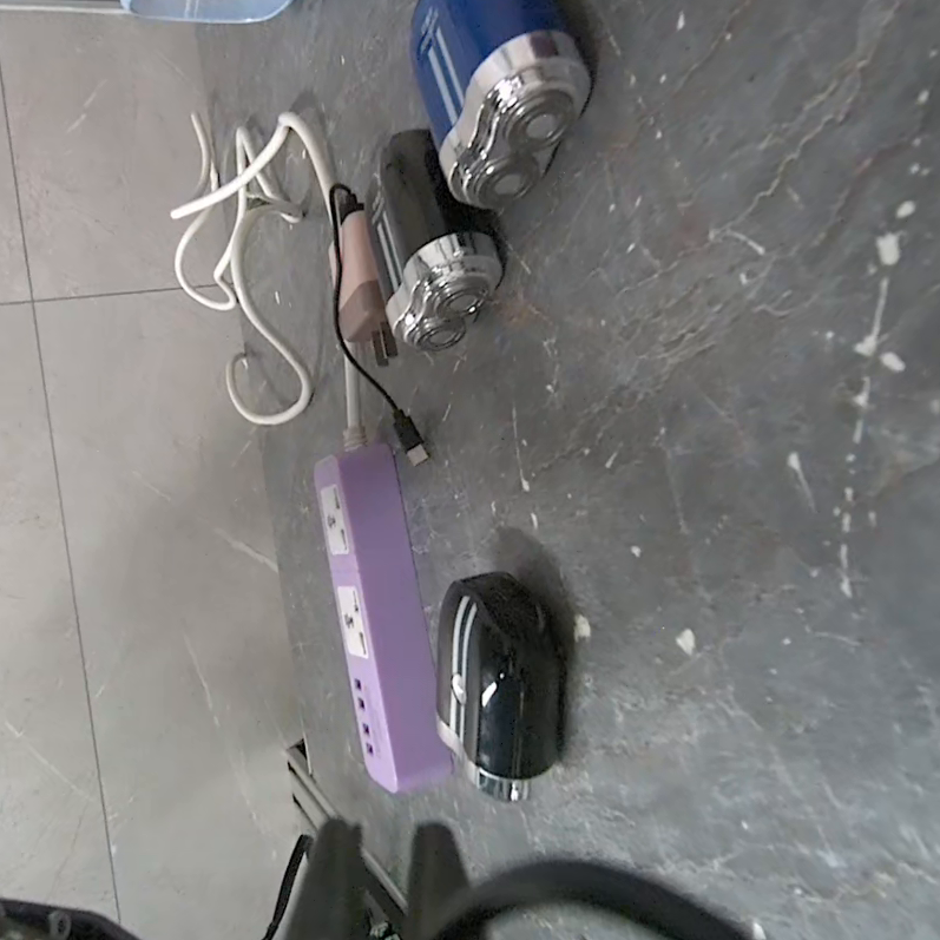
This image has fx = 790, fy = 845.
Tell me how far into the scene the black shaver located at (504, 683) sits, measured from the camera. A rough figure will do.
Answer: 28 cm
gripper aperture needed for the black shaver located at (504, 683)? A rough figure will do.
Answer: 5 cm
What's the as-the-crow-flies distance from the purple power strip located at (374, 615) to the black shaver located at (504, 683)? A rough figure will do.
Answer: 13 cm
